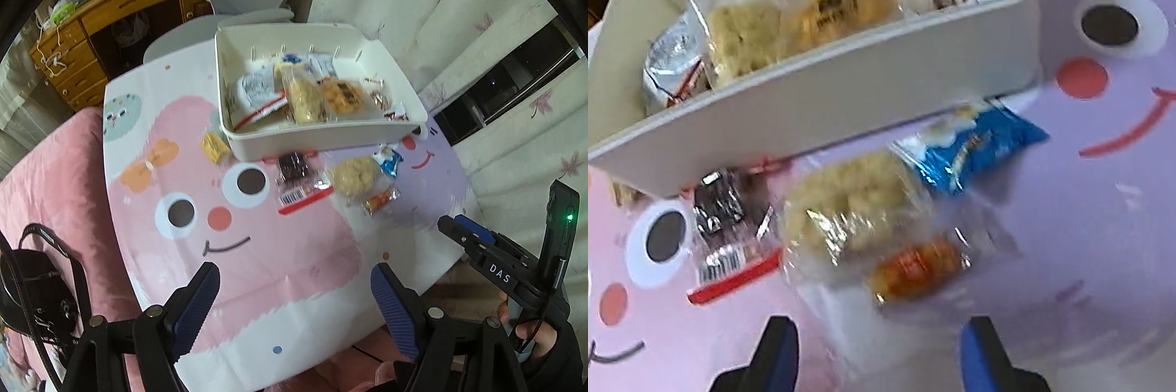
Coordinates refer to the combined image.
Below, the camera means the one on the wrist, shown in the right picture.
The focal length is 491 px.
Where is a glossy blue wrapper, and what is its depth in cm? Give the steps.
Pixel: (973, 144)
Opposite edges: (952, 113), (987, 170)
Size in the image = √((987 - 952)² + (170 - 113)²) = 67 px
Actual size ≈ 3.6 cm
Distance = focal length · actual size / size in the image = 491 · 3.6 / 67 = 26.4 cm
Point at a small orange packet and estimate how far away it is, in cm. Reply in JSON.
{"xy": [916, 271], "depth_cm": 24.5}
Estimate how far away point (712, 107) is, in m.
0.25
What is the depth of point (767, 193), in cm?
31.9
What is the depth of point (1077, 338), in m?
0.22
